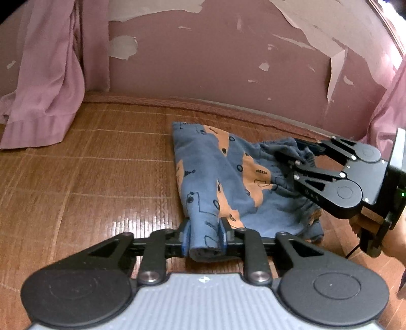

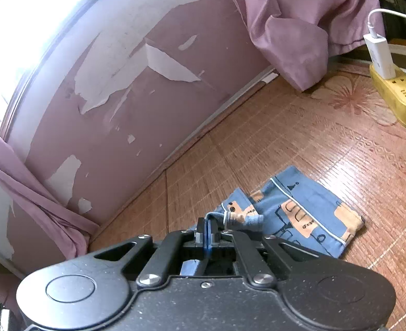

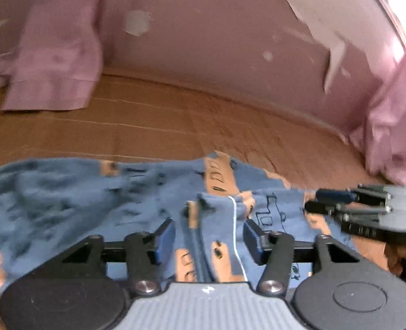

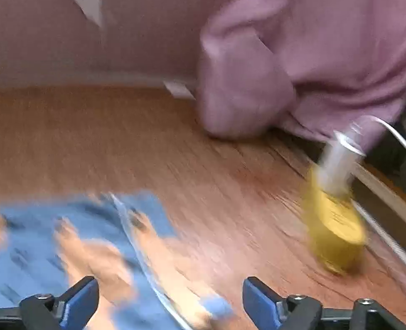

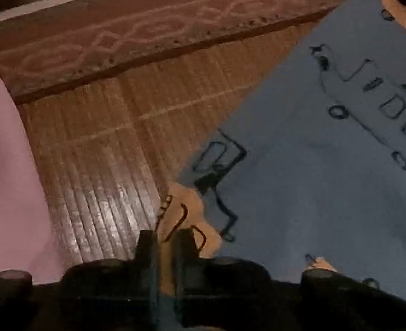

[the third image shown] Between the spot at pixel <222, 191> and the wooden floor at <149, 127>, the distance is 0.139 metres.
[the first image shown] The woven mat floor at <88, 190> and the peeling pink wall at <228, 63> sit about 0.412 metres from each other.
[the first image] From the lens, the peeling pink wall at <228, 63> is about 0.410 metres away.
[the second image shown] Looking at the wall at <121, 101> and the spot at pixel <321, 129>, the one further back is the wall at <121, 101>.
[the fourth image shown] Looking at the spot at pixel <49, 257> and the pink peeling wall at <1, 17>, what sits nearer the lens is the spot at pixel <49, 257>.
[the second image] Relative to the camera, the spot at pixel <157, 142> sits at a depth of 0.629 metres.
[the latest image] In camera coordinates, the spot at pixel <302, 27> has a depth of 0.224 metres.
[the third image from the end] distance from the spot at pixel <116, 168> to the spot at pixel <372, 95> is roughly 1.022 metres
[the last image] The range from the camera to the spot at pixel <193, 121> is 0.190 metres.
